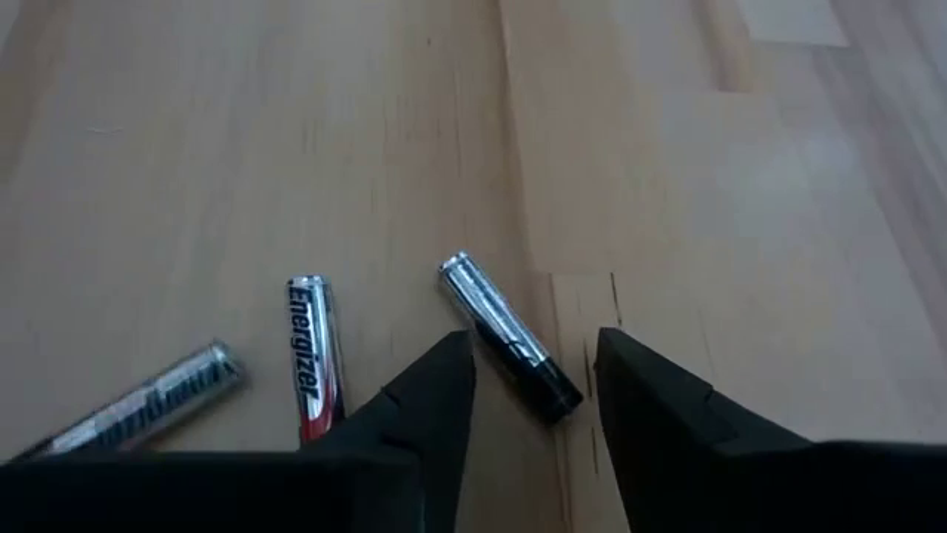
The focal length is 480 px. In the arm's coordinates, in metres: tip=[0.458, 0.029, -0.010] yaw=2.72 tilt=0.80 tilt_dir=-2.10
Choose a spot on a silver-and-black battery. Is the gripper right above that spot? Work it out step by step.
Silver-and-black battery: pixel (509, 333)
Spot straight below the gripper: (524, 349)
Offset right in the picture ≈ -0.005 m
Offset up in the picture ≈ 0.001 m
Picture right, in the arm's axes = (cos(yaw), sin(yaw)) = (cos(2.72), sin(2.72)) = (-0.912, 0.409)
Picture up, in the arm's axes = (-sin(yaw), cos(yaw)) = (-0.409, -0.912)
Move = offset right × picture right + offset up × picture up = -0.005 × (-0.912, 0.409) + 0.001 × (-0.409, -0.912) = (0.004, -0.003) m
Goal = tip + move = (0.458, 0.029) + (0.004, -0.003) = (0.462, 0.026) m
Distance to move = √(0.004² + (-0.003)²) = 0.005 m
Lined up (within 0.02 m)? 0.005 < 0.02, so yes
